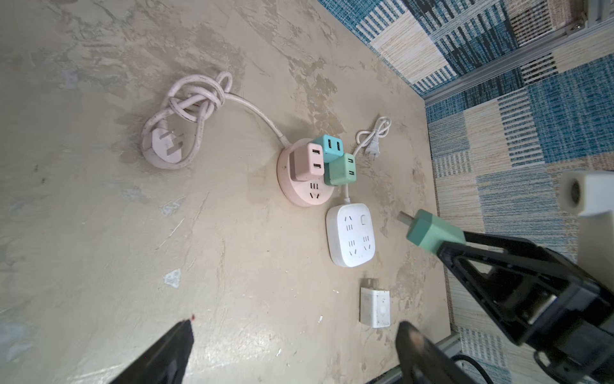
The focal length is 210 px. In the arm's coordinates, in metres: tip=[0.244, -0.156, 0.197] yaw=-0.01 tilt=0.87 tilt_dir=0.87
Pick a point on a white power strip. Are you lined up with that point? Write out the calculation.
White power strip: pixel (348, 219)
Spot straight below the gripper: (191, 258)
Error right in the picture ≈ 0.242 m
Error up in the picture ≈ 0.041 m
Picture right, in the arm's axes = (cos(yaw), sin(yaw)) = (cos(-0.01), sin(-0.01)) = (1.000, -0.010)
Picture up, in the arm's axes = (-sin(yaw), cos(yaw)) = (0.010, 1.000)
Move = error right × picture right + error up × picture up = 0.242 × (1.000, -0.010) + 0.041 × (0.010, 1.000) = (0.242, 0.039) m
Goal = tip + move = (0.244, -0.156) + (0.242, 0.039) = (0.486, -0.117) m
Distance to move = √(0.242² + 0.039²) = 0.245 m
Lined up (within 0.02 m)? 0.245 ≥ 0.02, so no
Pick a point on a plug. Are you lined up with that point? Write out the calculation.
Plug: pixel (308, 155)
Spot straight below the gripper: (191, 258)
Error right in the picture ≈ 0.117 m
Error up in the picture ≈ 0.116 m
Picture right, in the arm's axes = (cos(yaw), sin(yaw)) = (cos(-0.01), sin(-0.01)) = (1.000, -0.010)
Picture up, in the arm's axes = (-sin(yaw), cos(yaw)) = (0.010, 1.000)
Move = error right × picture right + error up × picture up = 0.117 × (1.000, -0.010) + 0.116 × (0.010, 1.000) = (0.118, 0.115) m
Goal = tip + move = (0.244, -0.156) + (0.118, 0.115) = (0.362, -0.041) m
Distance to move = √(0.118² + 0.115²) = 0.165 m
Lined up (within 0.02 m)? 0.165 ≥ 0.02, so no
